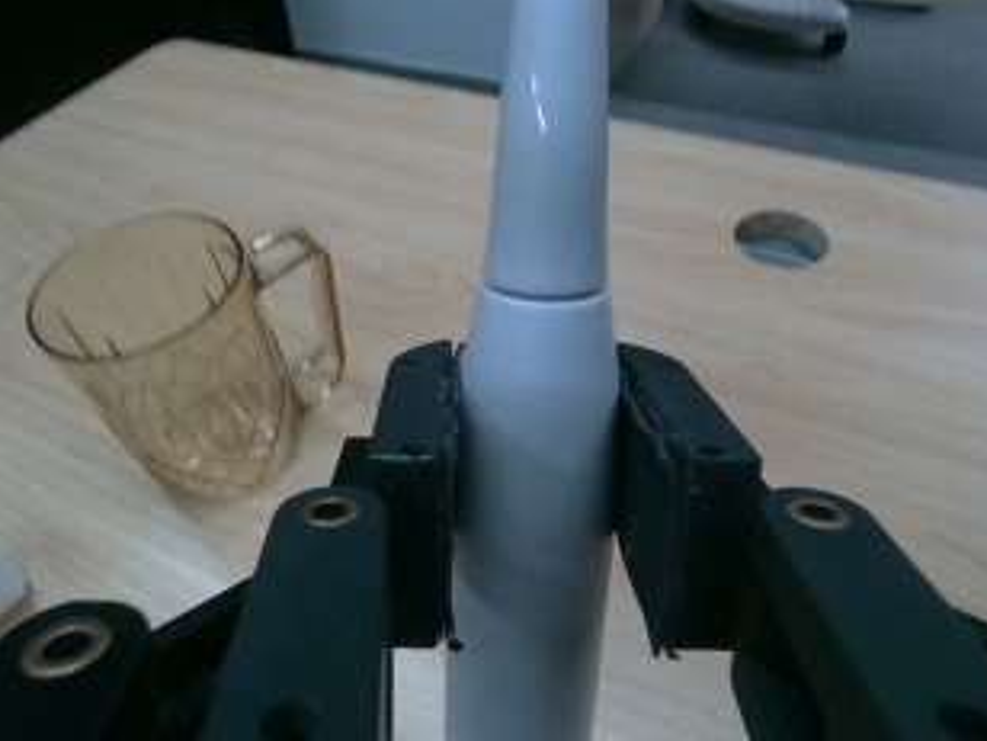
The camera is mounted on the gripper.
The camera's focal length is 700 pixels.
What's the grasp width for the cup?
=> ~100 millimetres
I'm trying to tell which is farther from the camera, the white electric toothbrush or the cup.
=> the cup
